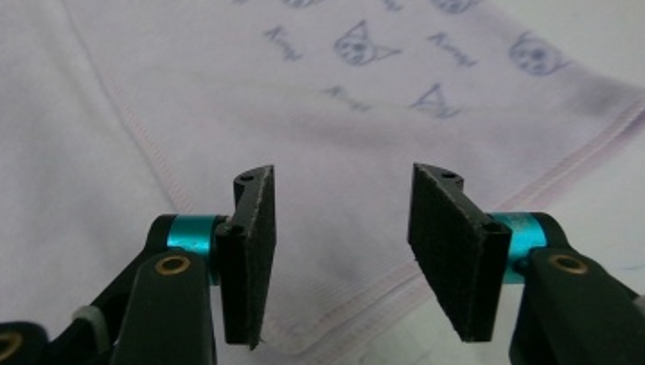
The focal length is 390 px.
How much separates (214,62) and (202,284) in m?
0.155

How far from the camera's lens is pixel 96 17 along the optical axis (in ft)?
0.702

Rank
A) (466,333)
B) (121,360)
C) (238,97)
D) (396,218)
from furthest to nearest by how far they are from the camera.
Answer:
(238,97) > (396,218) > (466,333) > (121,360)

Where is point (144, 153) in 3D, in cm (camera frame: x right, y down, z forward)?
(-7.8, -1.3, 16.8)

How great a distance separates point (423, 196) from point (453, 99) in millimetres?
95

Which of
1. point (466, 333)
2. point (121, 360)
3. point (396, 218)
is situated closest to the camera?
point (121, 360)

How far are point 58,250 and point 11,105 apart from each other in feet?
0.284

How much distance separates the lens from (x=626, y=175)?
0.517ft

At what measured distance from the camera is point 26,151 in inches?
6.57

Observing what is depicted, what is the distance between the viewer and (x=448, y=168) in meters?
0.162

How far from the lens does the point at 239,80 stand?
0.186 metres

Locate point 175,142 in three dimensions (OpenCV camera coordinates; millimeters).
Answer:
(-66, -18, 171)

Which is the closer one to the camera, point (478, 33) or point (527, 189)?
point (527, 189)

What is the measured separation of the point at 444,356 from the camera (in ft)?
0.416

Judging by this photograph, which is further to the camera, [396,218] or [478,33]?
[478,33]

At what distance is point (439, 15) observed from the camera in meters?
0.205

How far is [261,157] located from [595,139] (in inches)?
5.48

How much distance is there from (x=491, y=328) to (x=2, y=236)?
17.6 cm

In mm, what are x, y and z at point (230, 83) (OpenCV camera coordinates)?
(-44, -47, 185)

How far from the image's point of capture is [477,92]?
17.9cm

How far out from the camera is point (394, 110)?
0.571ft

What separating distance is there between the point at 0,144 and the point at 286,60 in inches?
5.43
